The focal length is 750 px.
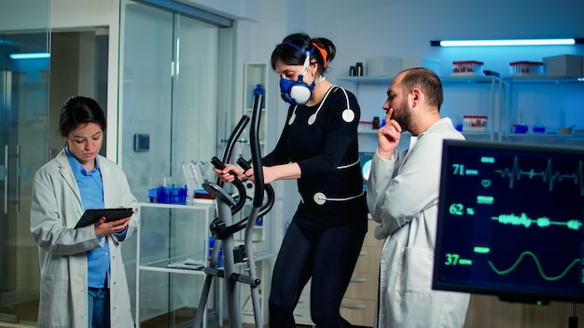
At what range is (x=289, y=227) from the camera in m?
2.88

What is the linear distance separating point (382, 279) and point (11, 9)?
2.50 m

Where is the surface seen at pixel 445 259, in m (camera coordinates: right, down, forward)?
(0.30, 0.18, 1.44)

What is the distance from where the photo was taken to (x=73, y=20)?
4523 millimetres

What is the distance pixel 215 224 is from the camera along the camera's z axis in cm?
266

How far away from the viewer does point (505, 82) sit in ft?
17.5

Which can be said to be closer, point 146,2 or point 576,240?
point 576,240

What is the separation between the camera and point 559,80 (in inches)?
204

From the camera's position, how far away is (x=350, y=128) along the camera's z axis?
270 centimetres

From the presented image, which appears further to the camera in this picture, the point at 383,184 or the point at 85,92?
the point at 85,92

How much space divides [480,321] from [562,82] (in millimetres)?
1780

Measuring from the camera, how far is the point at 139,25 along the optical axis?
4.65 m

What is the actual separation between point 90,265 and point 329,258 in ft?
2.96

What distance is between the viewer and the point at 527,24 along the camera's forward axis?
17.9ft

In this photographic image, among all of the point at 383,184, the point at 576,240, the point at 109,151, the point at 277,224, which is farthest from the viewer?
the point at 277,224

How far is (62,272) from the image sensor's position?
273 cm

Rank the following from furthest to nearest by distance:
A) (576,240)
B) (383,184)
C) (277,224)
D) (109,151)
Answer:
(277,224), (109,151), (383,184), (576,240)

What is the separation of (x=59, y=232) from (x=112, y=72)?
6.54ft

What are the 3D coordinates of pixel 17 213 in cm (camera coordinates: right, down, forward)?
(-144, 26, 392)

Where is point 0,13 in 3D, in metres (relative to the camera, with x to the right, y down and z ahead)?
(-1.49, -0.77, 3.81)

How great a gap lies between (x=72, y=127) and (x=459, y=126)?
3.26m

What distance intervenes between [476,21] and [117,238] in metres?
3.62

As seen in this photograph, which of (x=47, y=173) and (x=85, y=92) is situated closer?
(x=47, y=173)
